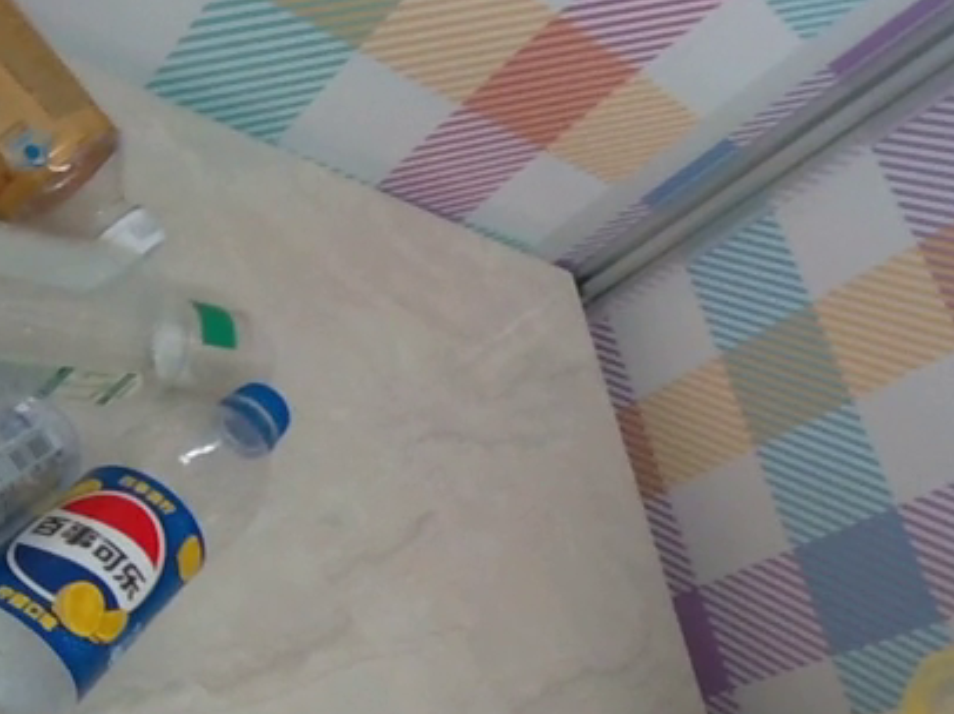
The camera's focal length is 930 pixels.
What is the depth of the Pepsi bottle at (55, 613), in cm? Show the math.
Actual span ≈ 5.3 cm
Edge pixels: (3, 547), (103, 672)
Apparent span = √((103 − 3)² + (672 − 547)²) = 160 px
Distance = focal length × actual span ÷ apparent span = 930 × 5.3 ÷ 160 = 30.8 cm
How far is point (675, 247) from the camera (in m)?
0.793
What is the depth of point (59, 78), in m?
0.382
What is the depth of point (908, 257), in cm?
68.3
